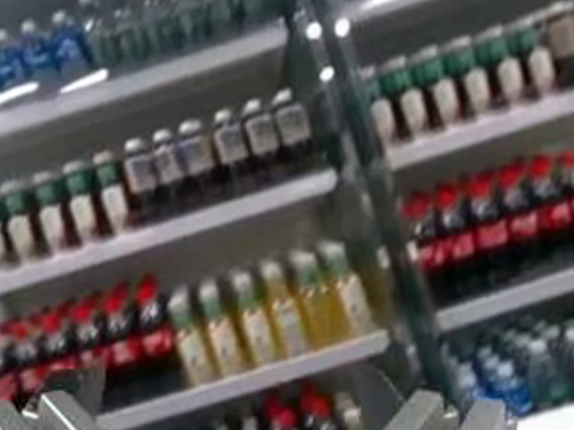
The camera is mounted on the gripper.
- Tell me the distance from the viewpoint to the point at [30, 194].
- Around 1.372 metres
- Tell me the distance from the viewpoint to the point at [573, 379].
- Around 1.455 metres
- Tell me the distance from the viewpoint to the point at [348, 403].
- Around 1.482 metres
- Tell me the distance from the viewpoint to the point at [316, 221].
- Around 1.712 metres
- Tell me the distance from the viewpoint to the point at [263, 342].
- Around 1.398 metres
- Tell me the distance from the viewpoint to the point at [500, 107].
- Around 1.516 metres
